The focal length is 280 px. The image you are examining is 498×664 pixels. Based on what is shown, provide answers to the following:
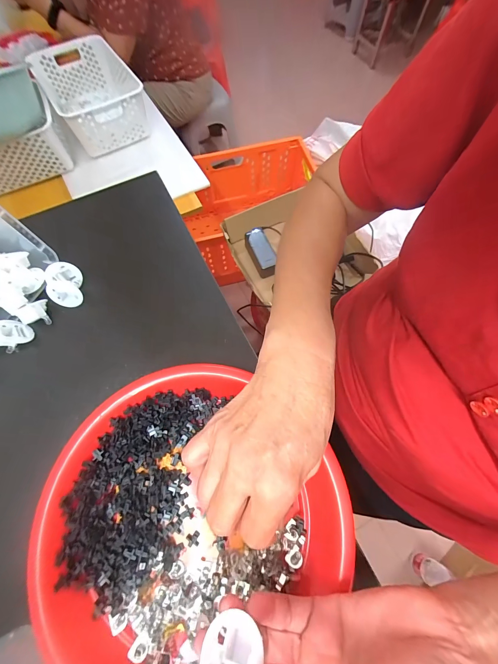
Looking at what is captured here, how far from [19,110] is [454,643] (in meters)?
1.05

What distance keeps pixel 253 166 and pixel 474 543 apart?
4.229ft

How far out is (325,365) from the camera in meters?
0.19

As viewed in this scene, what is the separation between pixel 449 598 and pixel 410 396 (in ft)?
0.46

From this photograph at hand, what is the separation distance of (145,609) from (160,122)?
0.95m

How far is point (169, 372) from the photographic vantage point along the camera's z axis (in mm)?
250

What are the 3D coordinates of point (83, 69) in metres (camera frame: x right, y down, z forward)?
(-0.463, -0.738, 0.778)

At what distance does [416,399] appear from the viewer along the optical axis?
0.25 meters

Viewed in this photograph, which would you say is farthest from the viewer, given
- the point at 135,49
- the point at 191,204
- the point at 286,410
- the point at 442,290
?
the point at 135,49

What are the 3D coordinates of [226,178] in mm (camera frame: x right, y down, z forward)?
(-98, -660, 1192)

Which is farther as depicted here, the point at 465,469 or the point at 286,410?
the point at 465,469

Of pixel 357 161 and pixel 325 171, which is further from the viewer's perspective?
pixel 325 171

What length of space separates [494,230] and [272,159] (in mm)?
1174

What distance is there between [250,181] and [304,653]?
137.0 centimetres

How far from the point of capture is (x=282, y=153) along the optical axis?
1133 millimetres

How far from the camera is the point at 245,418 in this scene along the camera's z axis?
17.5cm

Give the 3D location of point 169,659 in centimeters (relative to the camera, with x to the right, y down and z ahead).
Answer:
(-5.5, 22.5, 19.0)

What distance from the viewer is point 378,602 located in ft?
0.53

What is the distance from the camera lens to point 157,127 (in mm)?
716

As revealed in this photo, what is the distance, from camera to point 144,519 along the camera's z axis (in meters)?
0.22

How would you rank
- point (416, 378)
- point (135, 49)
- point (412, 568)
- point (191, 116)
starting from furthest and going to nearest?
point (191, 116) → point (135, 49) → point (412, 568) → point (416, 378)

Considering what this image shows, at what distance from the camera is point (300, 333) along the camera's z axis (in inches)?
7.73
